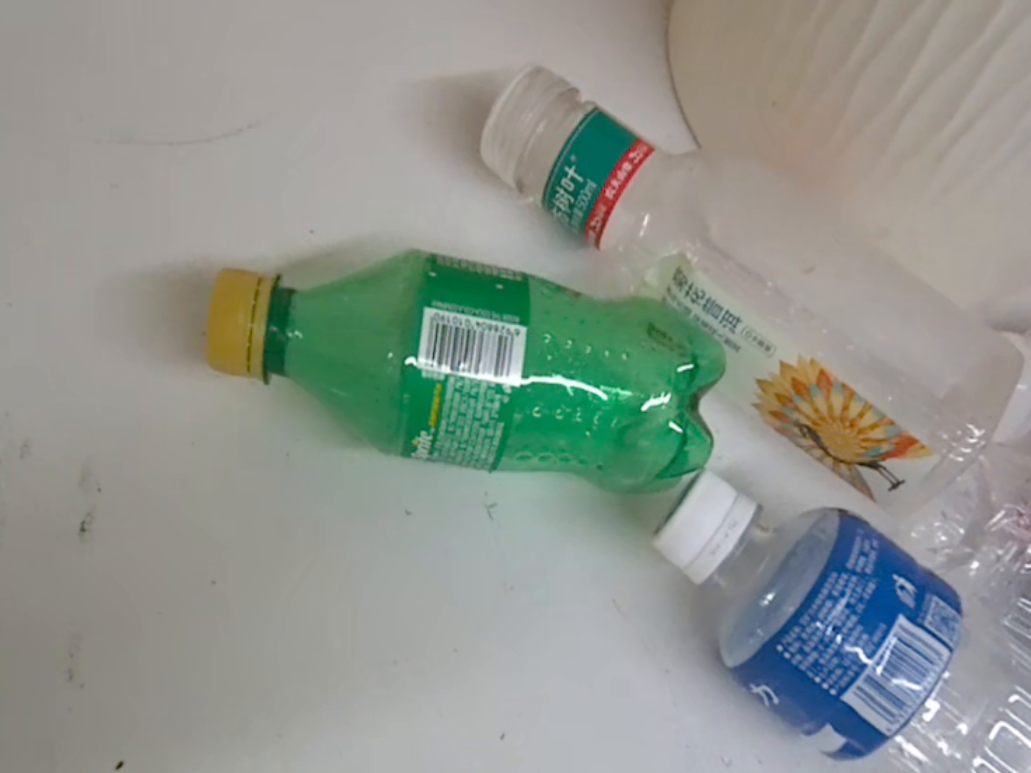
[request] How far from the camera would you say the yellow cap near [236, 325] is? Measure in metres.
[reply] Roughly 0.277 metres.
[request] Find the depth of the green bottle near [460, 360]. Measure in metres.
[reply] Estimated at 0.275 metres.
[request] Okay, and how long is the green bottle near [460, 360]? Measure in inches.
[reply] 6.0 inches, roughly.
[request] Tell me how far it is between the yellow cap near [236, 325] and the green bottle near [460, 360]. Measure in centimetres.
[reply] My estimate is 6.7 centimetres.
